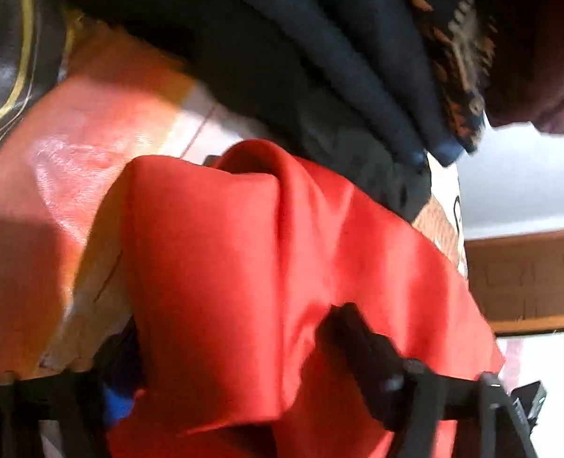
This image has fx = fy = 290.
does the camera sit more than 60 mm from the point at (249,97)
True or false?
true
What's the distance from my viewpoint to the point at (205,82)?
roughly 13.7 cm
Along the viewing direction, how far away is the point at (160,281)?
roughly 7.7 cm
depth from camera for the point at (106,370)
roughly 6.3 cm
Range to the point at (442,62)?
roughly 9.9 cm
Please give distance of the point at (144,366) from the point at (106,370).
roughly 1.9 cm
